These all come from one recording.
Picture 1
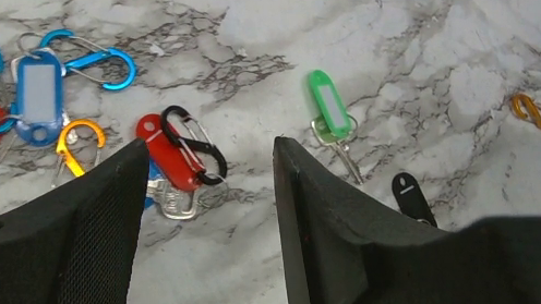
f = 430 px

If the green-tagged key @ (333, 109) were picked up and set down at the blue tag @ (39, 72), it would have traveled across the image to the left.
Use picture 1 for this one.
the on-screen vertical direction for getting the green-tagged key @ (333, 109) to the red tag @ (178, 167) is down
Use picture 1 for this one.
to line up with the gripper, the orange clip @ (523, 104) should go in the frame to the left.
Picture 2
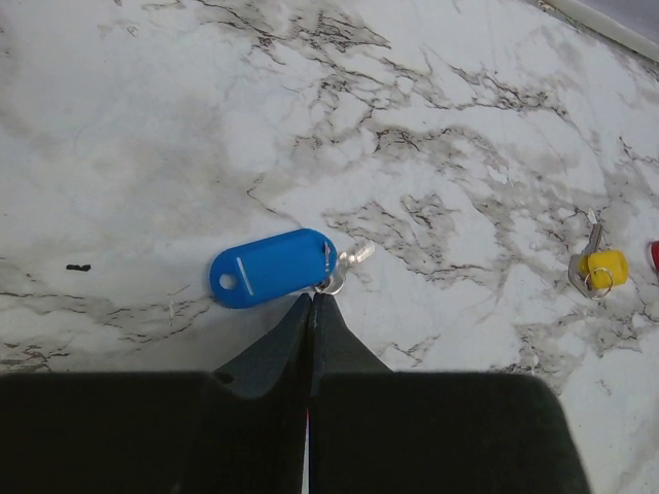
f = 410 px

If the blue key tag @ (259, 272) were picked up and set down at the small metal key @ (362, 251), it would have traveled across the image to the right.
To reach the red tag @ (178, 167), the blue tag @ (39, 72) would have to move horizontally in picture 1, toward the right.
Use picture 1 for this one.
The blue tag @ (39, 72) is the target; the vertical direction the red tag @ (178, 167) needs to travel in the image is up.
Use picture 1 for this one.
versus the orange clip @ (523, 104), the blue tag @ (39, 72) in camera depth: closer
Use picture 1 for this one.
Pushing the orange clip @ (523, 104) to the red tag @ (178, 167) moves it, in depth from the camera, closer
